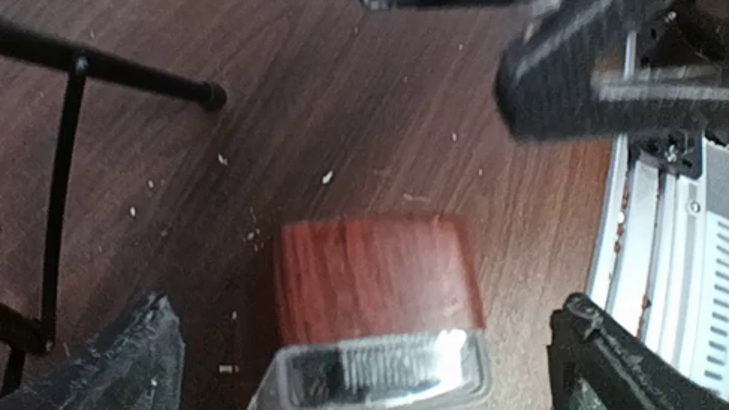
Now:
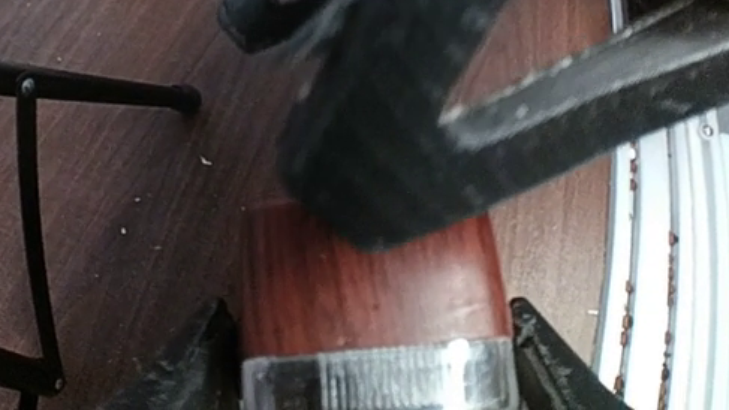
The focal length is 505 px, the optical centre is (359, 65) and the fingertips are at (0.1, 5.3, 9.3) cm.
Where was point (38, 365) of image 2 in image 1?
[31, 325]
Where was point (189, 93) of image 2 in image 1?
[215, 91]
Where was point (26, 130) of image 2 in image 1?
[71, 105]
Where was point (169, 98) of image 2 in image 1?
[196, 92]
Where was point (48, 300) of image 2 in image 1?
[57, 265]
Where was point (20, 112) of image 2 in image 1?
[69, 88]
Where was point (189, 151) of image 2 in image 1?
[207, 147]
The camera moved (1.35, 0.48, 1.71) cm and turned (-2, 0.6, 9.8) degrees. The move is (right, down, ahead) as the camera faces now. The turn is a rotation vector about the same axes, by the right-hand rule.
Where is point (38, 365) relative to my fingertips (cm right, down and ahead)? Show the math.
Same point in image 1: (31, 325)
Lens distortion: too large to triangulate
Estimated depth ≈ 18.0 cm
Right of the camera ≈ -15.6 cm
Down from the camera ≈ 14.5 cm
From the fingertips = (right, down, depth) - fingertips = (-15.6, 14.5, 18.0) - (0.1, 5.3, 9.3) = (-15.7, 9.2, 8.7) cm
Would closing now pinch that exact spot? no
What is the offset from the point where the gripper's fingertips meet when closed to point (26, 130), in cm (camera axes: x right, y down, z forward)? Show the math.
Same point in image 1: (71, 105)
Lens distortion: too large to triangulate
Estimated depth ≈ 16.6 cm
Right of the camera ≈ -13.0 cm
Down from the camera ≈ 2.5 cm
From the fingertips = (right, down, depth) - fingertips = (-13.0, 2.5, 16.6) - (0.1, 5.3, 9.3) = (-13.1, -2.8, 7.3) cm
Would closing now pinch that exact spot? no
